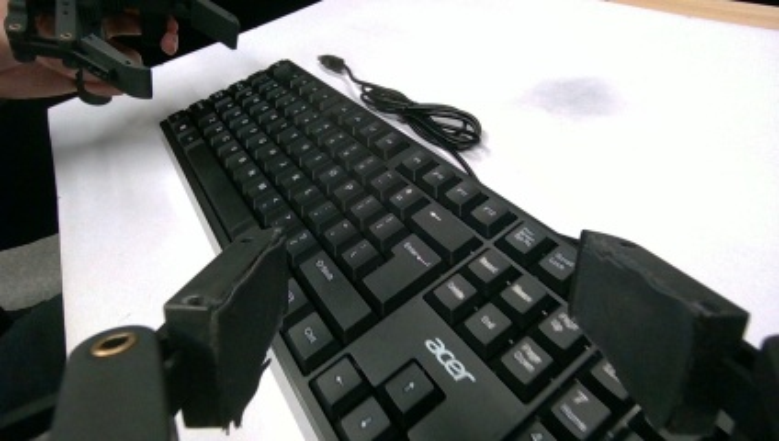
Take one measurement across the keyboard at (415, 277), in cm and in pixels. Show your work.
Real size ≈ 12.9 cm
Edge pixels: (274, 349), (533, 218)
Size in the image = sqrt((533 - 274)^2 + (349 - 218)^2) = 290 px
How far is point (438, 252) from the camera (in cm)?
18.5
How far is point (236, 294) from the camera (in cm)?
6.9
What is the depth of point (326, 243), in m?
0.202
